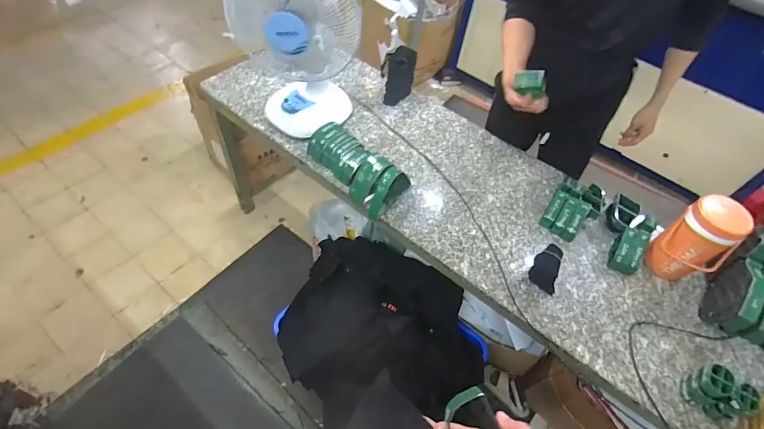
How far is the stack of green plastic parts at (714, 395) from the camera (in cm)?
86.1
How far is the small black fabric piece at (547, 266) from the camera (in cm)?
103.2
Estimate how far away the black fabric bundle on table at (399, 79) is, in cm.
136.9
